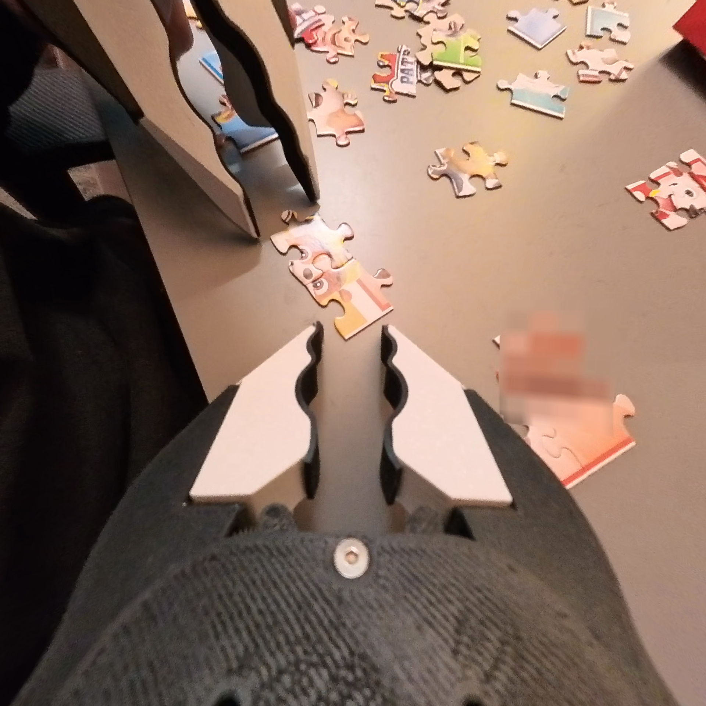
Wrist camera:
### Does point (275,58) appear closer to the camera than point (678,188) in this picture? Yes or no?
Yes

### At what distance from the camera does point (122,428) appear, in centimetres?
15.2

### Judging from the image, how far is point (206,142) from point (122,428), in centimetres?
14.5

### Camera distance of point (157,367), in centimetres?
16.7

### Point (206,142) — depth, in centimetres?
13.3

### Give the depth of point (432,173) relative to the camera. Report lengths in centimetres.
19.1

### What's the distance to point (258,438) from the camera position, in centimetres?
7.6

